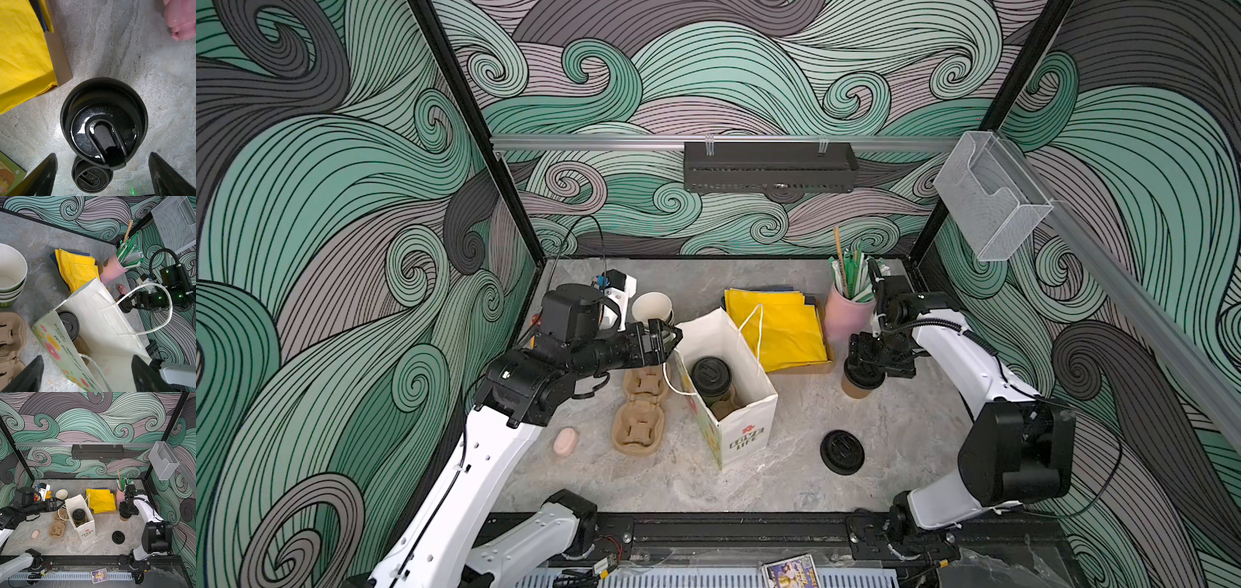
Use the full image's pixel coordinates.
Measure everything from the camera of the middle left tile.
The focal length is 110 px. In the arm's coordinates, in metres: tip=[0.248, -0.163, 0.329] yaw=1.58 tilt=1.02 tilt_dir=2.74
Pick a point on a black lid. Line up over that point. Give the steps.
Black lid: at (69, 323)
Where the gripper would land: (30, 354)
Offset right in the picture: about 0.066 m
Offset up in the picture: about 0.072 m
Picture right, in the arm's axes = (cos(yaw), sin(yaw)) = (cos(1.58), sin(1.58)) = (-0.009, 1.000)
Picture up, in the arm's axes = (-sin(yaw), cos(yaw)) = (-1.000, -0.009)
Move = offset right * picture right + offset up * picture up = 0.066 * (-0.009, 1.000) + 0.072 * (-1.000, -0.009) = (-0.073, 0.065) m
Target = tip + move = (0.248, -0.163) + (-0.073, 0.065) = (0.175, -0.098) m
Distance to move = sqrt((-0.073)^2 + 0.065^2) = 0.098 m
Lined up to begin with (within 0.02 m)? 0.098 >= 0.02, so no
